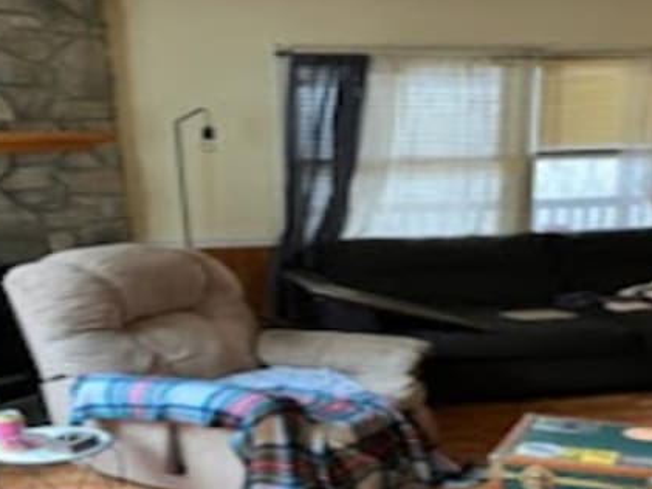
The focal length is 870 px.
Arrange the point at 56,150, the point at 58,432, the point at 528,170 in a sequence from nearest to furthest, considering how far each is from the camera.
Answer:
1. the point at 58,432
2. the point at 56,150
3. the point at 528,170

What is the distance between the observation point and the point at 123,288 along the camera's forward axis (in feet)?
11.1

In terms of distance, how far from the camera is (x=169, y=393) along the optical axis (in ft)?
9.52

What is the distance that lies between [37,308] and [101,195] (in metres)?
1.31

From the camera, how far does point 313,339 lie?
11.9 feet

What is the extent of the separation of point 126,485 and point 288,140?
2.15 m

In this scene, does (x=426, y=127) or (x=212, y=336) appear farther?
(x=426, y=127)

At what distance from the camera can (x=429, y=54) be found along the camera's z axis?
485cm

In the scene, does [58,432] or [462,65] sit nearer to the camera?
[58,432]

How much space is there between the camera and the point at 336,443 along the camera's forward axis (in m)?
2.88

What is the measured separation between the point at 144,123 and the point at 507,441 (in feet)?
8.69

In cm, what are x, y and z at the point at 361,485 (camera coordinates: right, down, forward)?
(12, 82, 294)

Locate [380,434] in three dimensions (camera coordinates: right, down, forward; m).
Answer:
(0.19, 0.66, 3.01)

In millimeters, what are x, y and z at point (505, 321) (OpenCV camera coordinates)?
(860, 369, 4201)

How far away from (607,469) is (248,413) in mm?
1126

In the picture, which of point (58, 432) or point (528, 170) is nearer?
point (58, 432)

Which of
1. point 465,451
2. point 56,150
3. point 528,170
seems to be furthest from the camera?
point 528,170

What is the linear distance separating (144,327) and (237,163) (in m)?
1.53

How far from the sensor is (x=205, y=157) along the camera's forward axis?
4698 millimetres

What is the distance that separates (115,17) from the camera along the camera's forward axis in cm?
448

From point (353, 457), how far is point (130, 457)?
0.82 metres

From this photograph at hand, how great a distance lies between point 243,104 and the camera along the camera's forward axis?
471 centimetres

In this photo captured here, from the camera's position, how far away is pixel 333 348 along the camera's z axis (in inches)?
139
